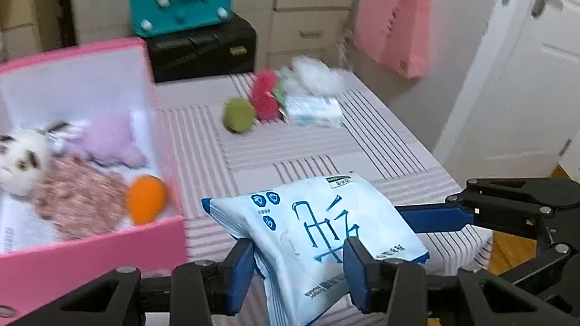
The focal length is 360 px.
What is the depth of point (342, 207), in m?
0.194
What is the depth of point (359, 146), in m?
0.474
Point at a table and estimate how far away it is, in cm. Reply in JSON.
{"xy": [340, 156], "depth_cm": 45.4}
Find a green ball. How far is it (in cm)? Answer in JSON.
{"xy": [238, 115], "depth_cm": 43.9}
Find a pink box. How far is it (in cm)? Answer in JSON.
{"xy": [54, 256], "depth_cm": 18.1}
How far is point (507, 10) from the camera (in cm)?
77.1
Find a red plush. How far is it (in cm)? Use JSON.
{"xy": [266, 94], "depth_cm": 46.1}
